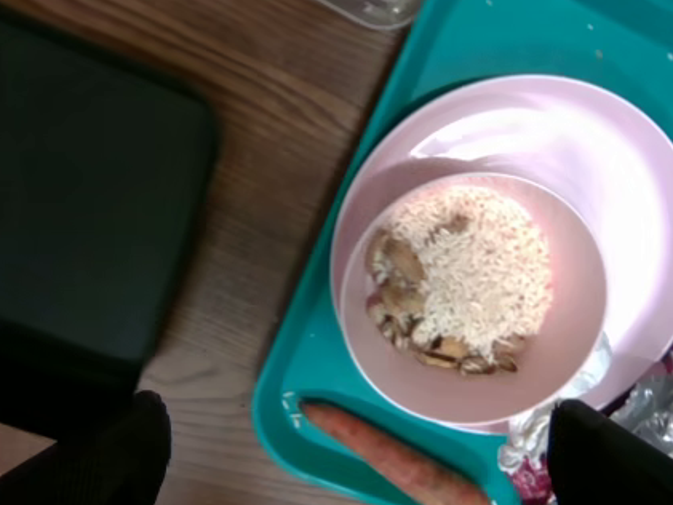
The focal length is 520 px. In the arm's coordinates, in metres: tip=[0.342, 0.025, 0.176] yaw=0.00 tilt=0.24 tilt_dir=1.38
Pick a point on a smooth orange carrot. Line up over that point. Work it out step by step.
Smooth orange carrot: pixel (426, 480)
Going straight down, the gripper lands at: (344, 233)
Gap right in the picture ≈ 0.046 m
Gap up in the picture ≈ -0.140 m
Picture right, in the arm's axes = (cos(yaw), sin(yaw)) = (cos(0.00), sin(0.00)) = (1.000, 0.000)
Picture up, in the arm's axes = (-sin(yaw), cos(yaw)) = (0.000, 1.000)
Move = gap right · picture right + gap up · picture up = 0.046 · (1.000, 0.000) + (-0.140) · (0.000, 1.000) = (0.046, -0.140) m
Goal = tip + move = (0.342, 0.025) + (0.046, -0.140) = (0.388, -0.115) m
Distance to move = √(0.046² + (-0.140)²) = 0.147 m
Lined up to begin with (within 0.02 m)? 0.147 ≥ 0.02, so no
